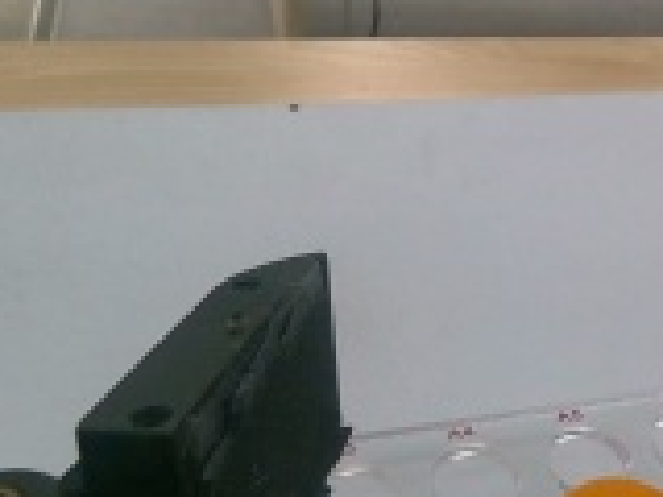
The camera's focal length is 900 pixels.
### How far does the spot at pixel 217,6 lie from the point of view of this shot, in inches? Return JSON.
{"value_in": 80.6}

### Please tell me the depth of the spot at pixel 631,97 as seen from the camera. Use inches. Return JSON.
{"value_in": 17.1}

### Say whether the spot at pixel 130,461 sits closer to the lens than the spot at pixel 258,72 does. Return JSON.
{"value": true}

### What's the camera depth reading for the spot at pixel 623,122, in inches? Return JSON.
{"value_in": 16.3}

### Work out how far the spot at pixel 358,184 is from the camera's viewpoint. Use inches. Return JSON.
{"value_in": 14.6}

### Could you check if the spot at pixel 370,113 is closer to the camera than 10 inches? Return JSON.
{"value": false}

